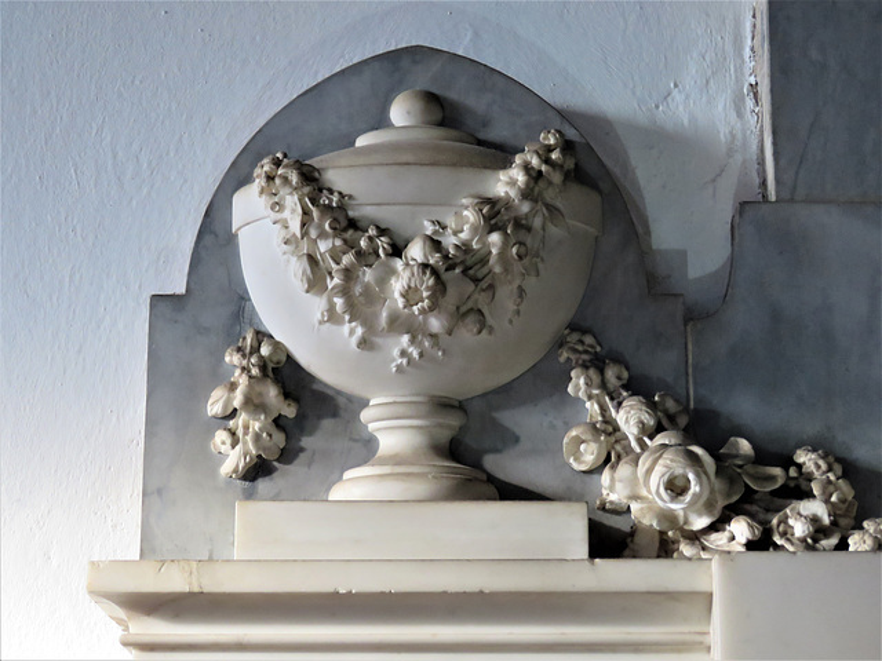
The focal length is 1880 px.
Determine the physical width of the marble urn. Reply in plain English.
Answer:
The estimated width of the marble urn is 0.39 m.
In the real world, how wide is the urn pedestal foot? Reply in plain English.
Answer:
The physical width of the urn pedestal foot comes out to 0.16 m.
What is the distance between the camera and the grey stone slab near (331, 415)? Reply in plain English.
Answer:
The estimated depth of the grey stone slab near (331, 415) from the camera is 2.21 m.
